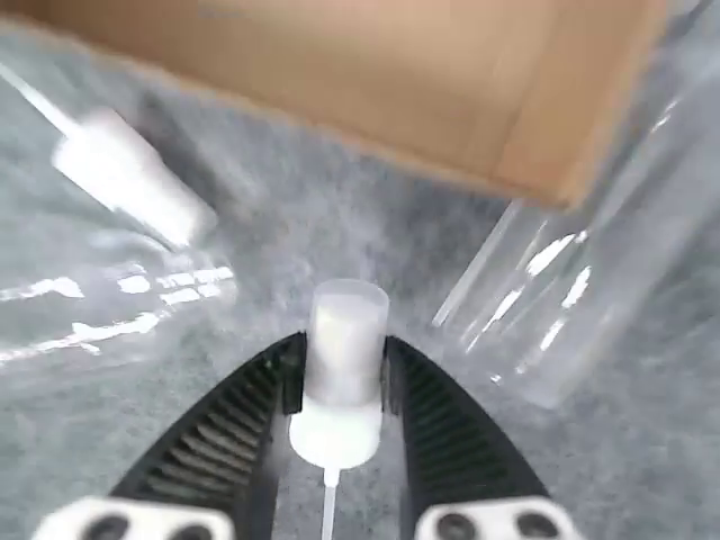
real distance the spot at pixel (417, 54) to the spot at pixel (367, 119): 0.023 metres
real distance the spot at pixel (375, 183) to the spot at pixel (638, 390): 0.117 metres
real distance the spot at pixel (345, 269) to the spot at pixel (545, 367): 0.077 metres
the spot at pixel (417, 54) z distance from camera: 0.147 metres
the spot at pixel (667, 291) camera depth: 0.167 metres
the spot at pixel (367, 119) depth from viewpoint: 0.152 metres
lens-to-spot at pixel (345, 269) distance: 0.167 metres
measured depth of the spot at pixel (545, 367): 0.176 metres
